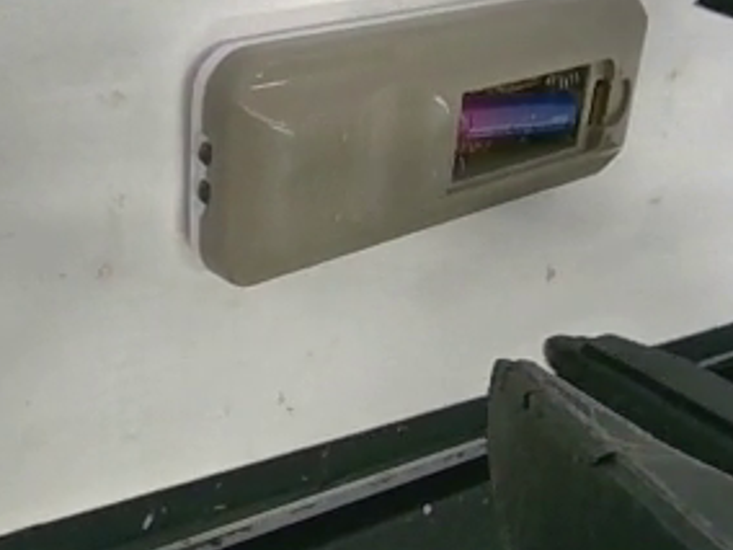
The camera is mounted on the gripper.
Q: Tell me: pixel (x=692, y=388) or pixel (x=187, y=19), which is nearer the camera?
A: Pixel (x=187, y=19)
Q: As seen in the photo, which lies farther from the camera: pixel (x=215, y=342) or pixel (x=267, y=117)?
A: Pixel (x=215, y=342)
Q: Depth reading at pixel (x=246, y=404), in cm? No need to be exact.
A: Approx. 27 centimetres
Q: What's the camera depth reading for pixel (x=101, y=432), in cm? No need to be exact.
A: Approx. 24 centimetres
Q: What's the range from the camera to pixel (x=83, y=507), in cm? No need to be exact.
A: Approx. 24 centimetres
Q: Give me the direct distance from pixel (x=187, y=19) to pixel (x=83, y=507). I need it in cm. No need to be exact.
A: Approx. 11 centimetres
